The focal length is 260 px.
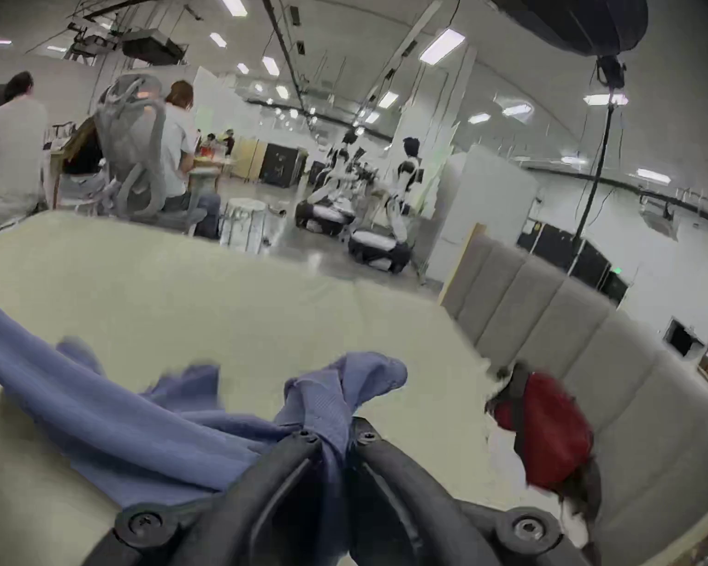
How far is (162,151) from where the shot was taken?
880mm

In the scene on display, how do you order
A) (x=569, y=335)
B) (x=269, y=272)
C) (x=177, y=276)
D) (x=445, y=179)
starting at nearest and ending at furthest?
(x=569, y=335) → (x=177, y=276) → (x=269, y=272) → (x=445, y=179)

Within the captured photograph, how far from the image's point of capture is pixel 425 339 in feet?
2.372

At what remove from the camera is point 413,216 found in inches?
123.44

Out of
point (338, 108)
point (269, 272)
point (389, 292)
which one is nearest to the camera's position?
point (269, 272)

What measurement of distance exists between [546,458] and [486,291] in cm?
55.6

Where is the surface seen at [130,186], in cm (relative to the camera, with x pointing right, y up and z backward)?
(-101.0, 47.4, -86.5)

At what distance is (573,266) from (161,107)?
4286 mm

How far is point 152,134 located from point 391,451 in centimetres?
130.4

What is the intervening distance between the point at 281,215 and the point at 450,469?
407.1 cm

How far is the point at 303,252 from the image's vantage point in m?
2.699

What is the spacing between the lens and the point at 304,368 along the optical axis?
1.525 feet

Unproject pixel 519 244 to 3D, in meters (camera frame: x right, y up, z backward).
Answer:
(2.910, 0.731, -4.030)

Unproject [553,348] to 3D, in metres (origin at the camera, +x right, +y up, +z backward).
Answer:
(0.470, -0.141, -0.487)

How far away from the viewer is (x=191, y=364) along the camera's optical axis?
1.206 ft

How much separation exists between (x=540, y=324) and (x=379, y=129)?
757.1 centimetres

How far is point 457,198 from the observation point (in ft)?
8.852

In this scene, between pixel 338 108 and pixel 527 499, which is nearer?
pixel 527 499

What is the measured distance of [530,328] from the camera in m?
0.578

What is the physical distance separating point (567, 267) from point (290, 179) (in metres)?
6.309

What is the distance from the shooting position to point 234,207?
1833 mm

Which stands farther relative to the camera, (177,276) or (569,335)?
(177,276)
